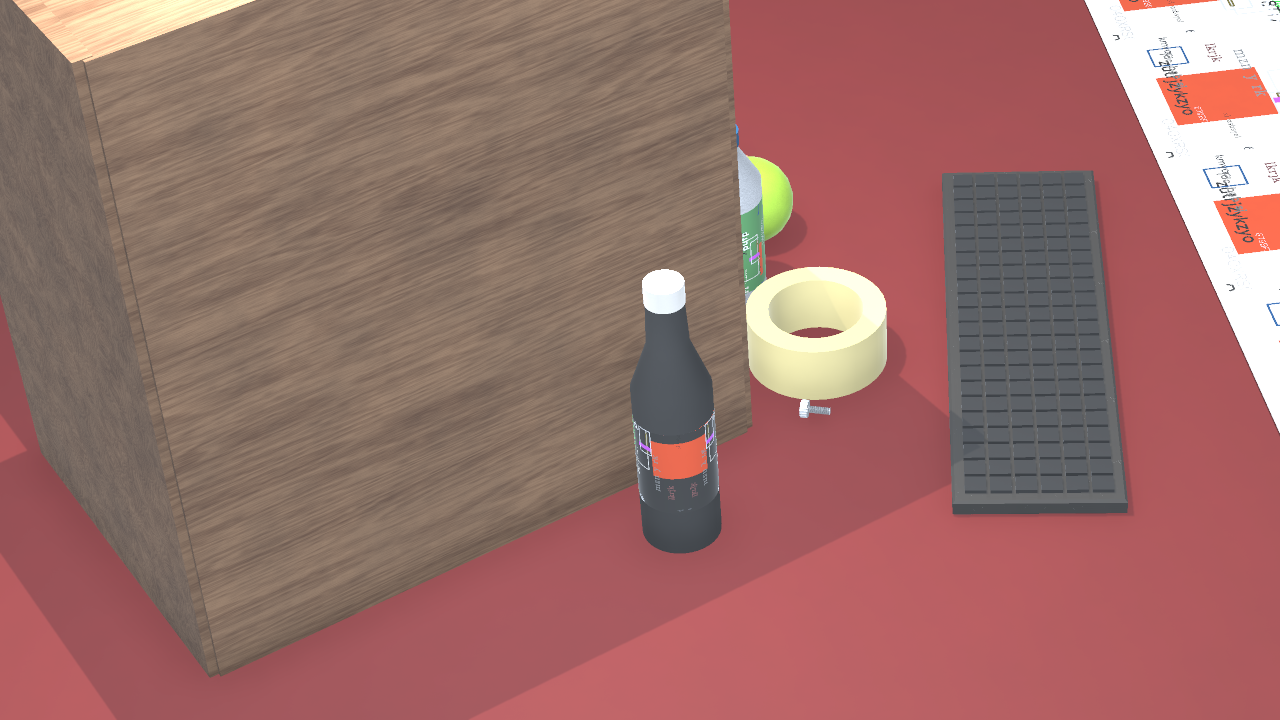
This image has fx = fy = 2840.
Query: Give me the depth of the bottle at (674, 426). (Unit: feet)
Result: roughly 7 feet
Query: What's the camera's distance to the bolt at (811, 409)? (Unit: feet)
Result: roughly 7 feet
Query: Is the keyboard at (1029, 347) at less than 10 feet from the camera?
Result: yes
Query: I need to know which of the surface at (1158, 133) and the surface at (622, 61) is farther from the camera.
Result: the surface at (1158, 133)
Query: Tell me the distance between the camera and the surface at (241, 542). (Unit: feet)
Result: roughly 7 feet
